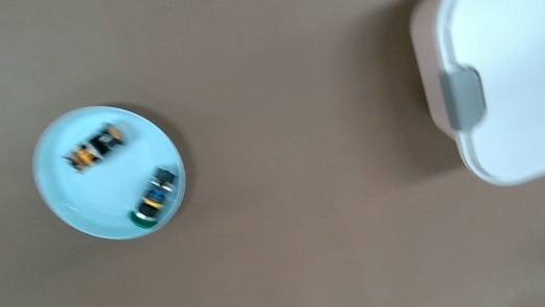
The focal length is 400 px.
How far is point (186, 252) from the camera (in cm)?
59.8
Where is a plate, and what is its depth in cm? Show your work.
Position in the image: (95, 200)
Edge pixels: (40, 138), (178, 207)
Apparent size = sqrt((178 - 40)^2 + (207 - 138)^2) = 154 px
True size ≈ 19.5 cm
Distance = focal length * true size / apparent size = 400 * 19.5 / 154 = 50.6 cm
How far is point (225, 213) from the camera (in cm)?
58.4
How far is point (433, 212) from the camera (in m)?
0.62
